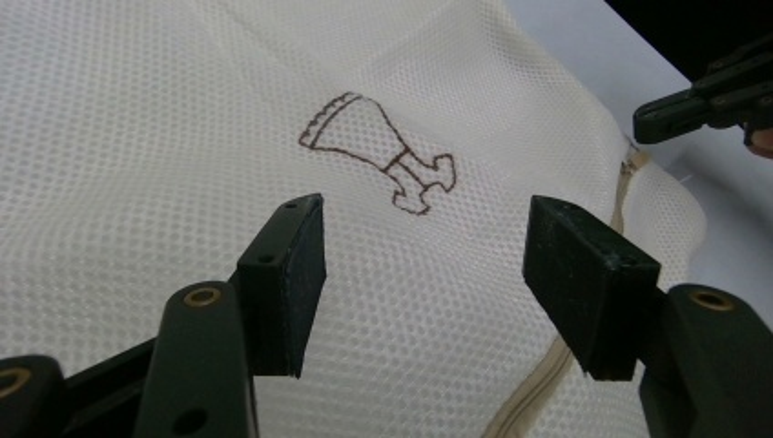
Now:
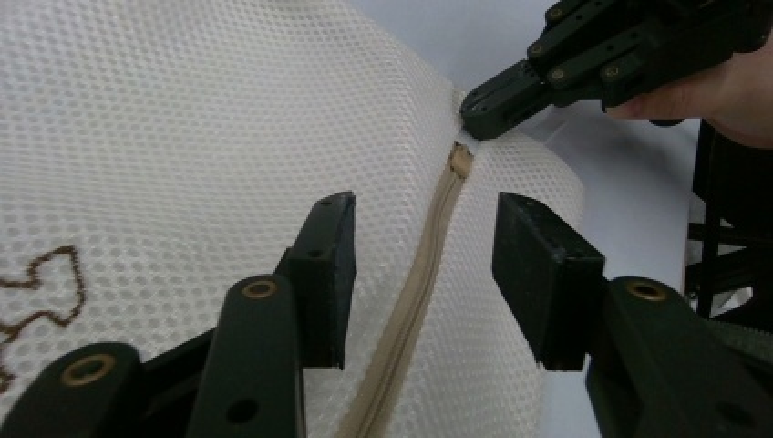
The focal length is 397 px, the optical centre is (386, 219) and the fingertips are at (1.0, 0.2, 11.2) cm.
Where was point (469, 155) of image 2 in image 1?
[629, 173]
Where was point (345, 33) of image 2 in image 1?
[558, 83]
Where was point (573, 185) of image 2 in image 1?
[697, 220]
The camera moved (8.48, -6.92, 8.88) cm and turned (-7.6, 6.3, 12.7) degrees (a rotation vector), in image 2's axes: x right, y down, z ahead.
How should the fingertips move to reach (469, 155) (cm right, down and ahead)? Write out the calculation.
In image 1: (629, 173)
Lens distortion: small
With the camera's turn undone = (629, 173) rotated by (7.6, -6.3, -12.7) degrees = (558, 76)
Disparity in x = 558 - 469 = 89 px
Pixels from centre = 558 - 386 = 172 px
Depth = (focal length · move right - pixels from centre · move ahead) / disparity = (397 · 8.48 - 172 · 8.88) / 89 = (3366.56 - 1527.36) / 89 = 1839.2 / 89 = 20.7 cm
Right of the camera = (x - centre x) · depth / focal length = (469 - 386) · 20.7 / 397 = 4.3 cm
Down from the camera = (y - centre y) · depth / focal length = (155 - 219) · 20.7 / 397 = -3.3 cm
From the fingertips = (right, down, depth) - fingertips = (4.3, -3.3, 20.7) - (1.0, 0.2, 11.2) = (3.3, -3.5, 9.5) cm
If I closed now, would that point be between the fingertips? no
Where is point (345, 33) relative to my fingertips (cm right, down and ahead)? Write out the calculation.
In image 1: (558, 83)
Lens distortion: small
With the camera's turn undone = (558, 83) rotated by (7.6, -6.3, -12.7) degrees = (477, -4)
Disparity in x = 477 - 345 = 132 px
Pixels from centre = 477 - 386 = 91 px
Depth = (focal length · move right - pixels from centre · move ahead) / disparity = (397 · 8.48 - 91 · 8.88) / 132 = (3366.56 - 808.08) / 132 = 2558.48 / 132 = 19.4 cm
Right of the camera = (x - centre x) · depth / focal length = (345 - 386) · 19.4 / 397 = -2.0 cm
Down from the camera = (y - centre y) · depth / focal length = (33 - 219) · 19.4 / 397 = -9.1 cm
From the fingertips = (right, down, depth) - fingertips = (-2.0, -9.1, 19.4) - (1.0, 0.2, 11.2) = (-3.0, -9.3, 8.2) cm
If I closed now, would that point be between the fingertips? no
